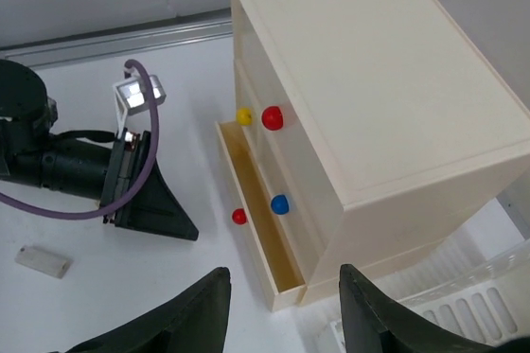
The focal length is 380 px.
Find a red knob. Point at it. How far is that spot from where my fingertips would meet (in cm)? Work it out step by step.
Where the fingertips would meet: pixel (285, 274), depth: about 14.9 cm
Red knob: pixel (272, 116), depth: about 29.0 cm
Forward = object depth - fingertip depth = 29.0 - 14.9 = 14.1 cm
Right of the fingertips: about -1.5 cm
Down from the fingertips: about -10.4 cm
Distance = sqrt(forward^2 + right^2 + down^2) = sqrt(14.1^2 + (-1.5)^2 + (-10.4)^2) = 17.6 cm
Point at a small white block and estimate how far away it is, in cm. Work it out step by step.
Pixel: (41, 260)
Edge pixels: (18, 253), (66, 269)
Size in pixels = sqrt((66 - 18)^2 + (269 - 253)^2) = 51 px
Real size: about 5.5 cm
Depth = focal length * real size / size in pixels = 380 * 5.5 / 51 = 41.0 cm
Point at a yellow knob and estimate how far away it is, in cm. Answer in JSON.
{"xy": [244, 114], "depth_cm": 39.0}
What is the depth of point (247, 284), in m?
0.44
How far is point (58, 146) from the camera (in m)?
0.34
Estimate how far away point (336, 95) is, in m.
0.26
